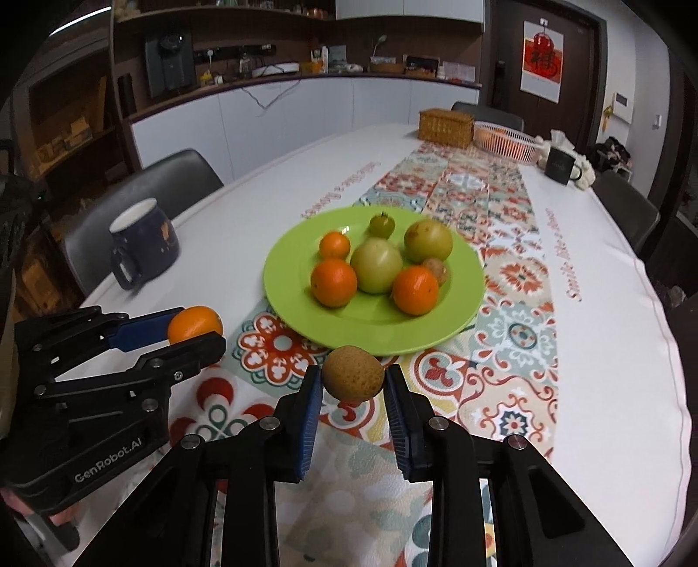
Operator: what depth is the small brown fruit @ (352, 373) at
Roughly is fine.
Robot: Maybe 11 centimetres.
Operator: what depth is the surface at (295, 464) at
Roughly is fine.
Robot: Maybe 6 centimetres.
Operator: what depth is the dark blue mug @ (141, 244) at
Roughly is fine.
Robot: Maybe 25 centimetres.
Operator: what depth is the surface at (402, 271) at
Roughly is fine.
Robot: Maybe 22 centimetres.
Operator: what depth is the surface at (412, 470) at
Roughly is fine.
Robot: Maybe 6 centimetres.
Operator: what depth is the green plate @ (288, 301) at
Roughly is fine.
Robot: Maybe 23 centimetres.
